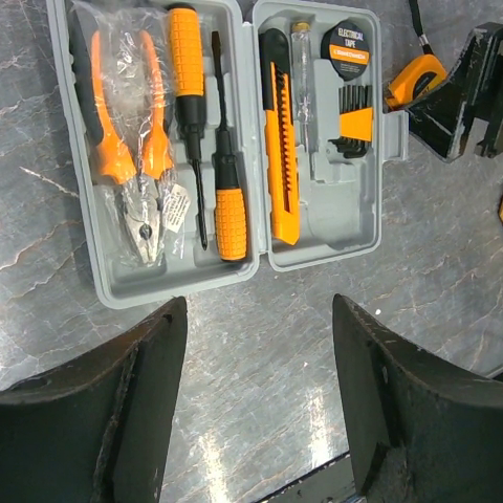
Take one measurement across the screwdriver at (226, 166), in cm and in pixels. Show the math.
Physical size: about 16.0 cm
Opposite edges: (216, 31), (234, 260)
Apparent size = sqrt((234 - 216)^2 + (260 - 31)^2) = 230 px
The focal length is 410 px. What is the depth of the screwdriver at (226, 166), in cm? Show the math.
Depth = focal length * physical size / apparent size = 410 * 16.0 / 230 = 28.5 cm
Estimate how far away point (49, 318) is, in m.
0.28
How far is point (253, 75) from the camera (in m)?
0.29
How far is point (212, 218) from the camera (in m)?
0.30
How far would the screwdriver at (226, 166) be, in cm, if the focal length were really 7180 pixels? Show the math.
Depth = focal length * physical size / apparent size = 7180 * 16.0 / 230 = 499.5 cm
